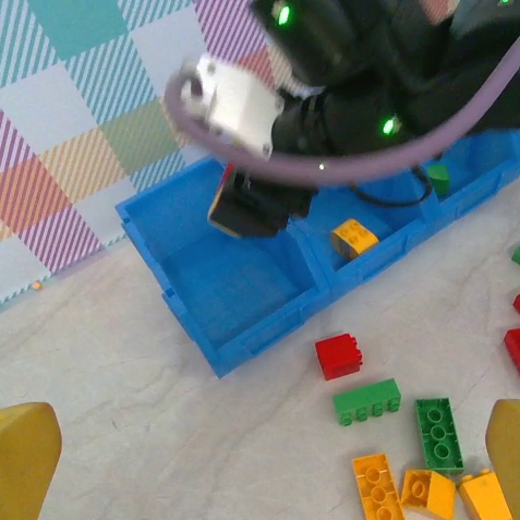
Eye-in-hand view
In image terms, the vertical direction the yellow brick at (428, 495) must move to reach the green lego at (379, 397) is up.
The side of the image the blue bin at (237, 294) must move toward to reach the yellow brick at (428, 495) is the right.
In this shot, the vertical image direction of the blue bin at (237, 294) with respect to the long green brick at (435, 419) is up.
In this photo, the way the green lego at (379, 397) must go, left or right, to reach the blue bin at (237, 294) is left.
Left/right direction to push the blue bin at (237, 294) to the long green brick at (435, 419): right.
